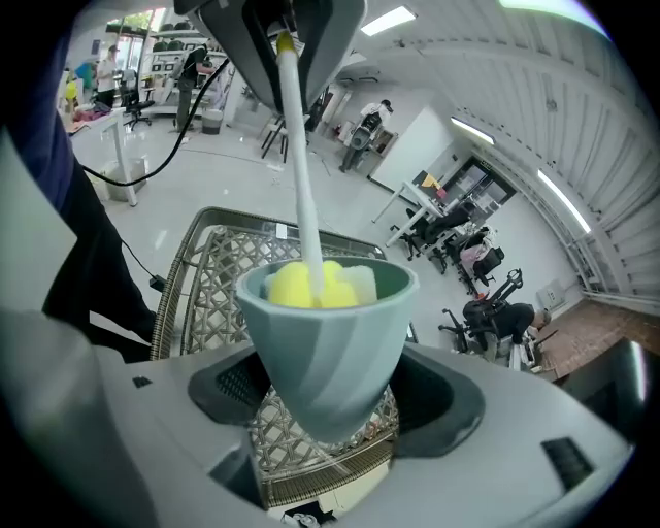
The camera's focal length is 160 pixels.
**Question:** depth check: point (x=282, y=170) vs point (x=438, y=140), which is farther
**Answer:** Point (x=438, y=140)

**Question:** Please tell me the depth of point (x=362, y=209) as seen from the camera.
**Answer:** 7.4 ft

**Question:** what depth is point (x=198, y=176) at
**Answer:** 3.7 ft

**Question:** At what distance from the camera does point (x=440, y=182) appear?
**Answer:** 12.6 ft

